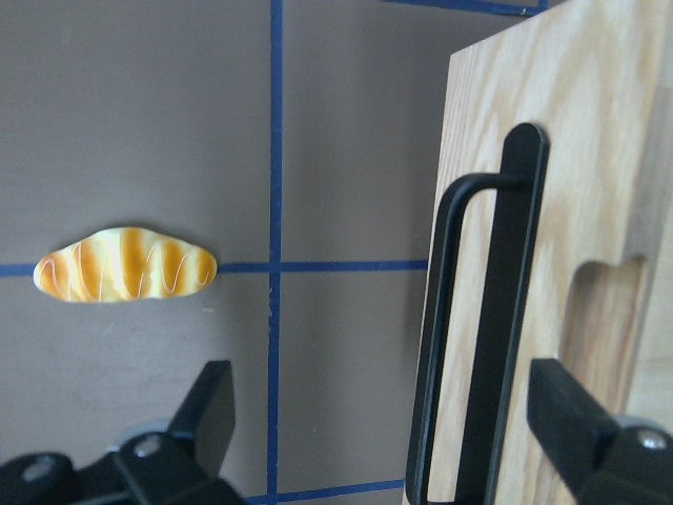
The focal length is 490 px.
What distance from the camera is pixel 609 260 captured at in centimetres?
16.6

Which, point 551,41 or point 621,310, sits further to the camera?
point 551,41

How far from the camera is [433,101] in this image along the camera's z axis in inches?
17.22

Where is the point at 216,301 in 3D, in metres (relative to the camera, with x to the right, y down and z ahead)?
(-0.113, 0.044, 0.430)

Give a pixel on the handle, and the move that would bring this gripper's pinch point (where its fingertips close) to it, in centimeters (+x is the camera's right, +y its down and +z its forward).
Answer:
(482, 339), offset (5.1, 0.1, 6.4)

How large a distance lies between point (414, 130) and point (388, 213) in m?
0.08

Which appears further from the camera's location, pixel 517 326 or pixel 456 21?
pixel 456 21

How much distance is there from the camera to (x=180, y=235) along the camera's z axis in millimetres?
412

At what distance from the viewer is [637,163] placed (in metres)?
0.16

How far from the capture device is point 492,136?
0.796 feet

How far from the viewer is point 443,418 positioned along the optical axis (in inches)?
10.66

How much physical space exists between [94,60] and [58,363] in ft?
0.81

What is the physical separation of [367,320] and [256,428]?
146 millimetres

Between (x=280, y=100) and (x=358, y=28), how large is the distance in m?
0.09

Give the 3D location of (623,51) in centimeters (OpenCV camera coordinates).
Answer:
(9.4, -6.7, 16.5)

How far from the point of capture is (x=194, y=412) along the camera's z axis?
11.3cm

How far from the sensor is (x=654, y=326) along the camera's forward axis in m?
0.16

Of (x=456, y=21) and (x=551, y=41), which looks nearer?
(x=551, y=41)
